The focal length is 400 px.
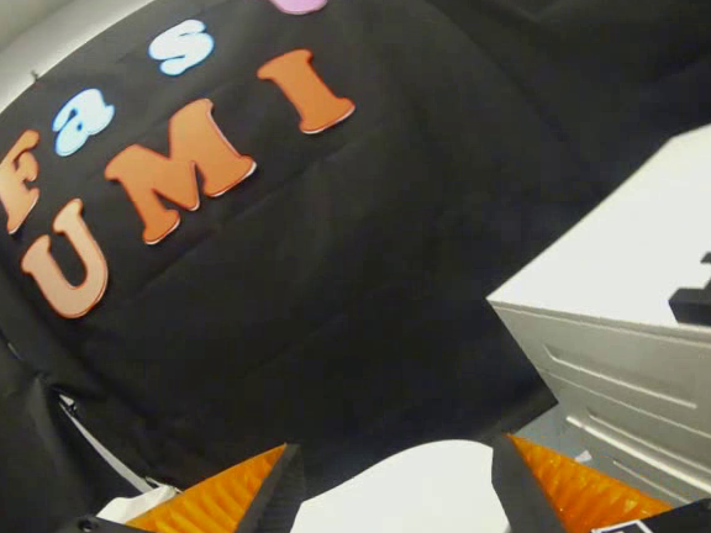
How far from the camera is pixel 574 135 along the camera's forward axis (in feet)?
3.553

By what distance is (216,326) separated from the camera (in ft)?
3.617

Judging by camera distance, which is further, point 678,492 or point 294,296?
point 294,296

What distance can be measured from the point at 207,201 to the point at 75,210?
466 millimetres

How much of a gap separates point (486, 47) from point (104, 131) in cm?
122.0

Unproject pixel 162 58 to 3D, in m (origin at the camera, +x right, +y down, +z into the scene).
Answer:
(-0.621, -0.748, 1.004)

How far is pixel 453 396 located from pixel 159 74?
1471 mm

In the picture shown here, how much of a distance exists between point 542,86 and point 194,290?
4.129 ft

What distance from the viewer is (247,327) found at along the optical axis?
110.7cm

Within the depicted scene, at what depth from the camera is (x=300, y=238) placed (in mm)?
1091

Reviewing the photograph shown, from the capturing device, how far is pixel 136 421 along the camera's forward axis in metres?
1.142

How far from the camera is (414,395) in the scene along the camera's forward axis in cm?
116.1

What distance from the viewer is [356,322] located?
1123mm

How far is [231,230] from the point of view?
1.079 metres

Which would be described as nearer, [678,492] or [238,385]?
[678,492]

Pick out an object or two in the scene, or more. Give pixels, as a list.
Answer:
- white cabinet (679, 369)

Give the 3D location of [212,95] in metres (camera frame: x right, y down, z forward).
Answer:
(-0.423, -0.569, 1.030)
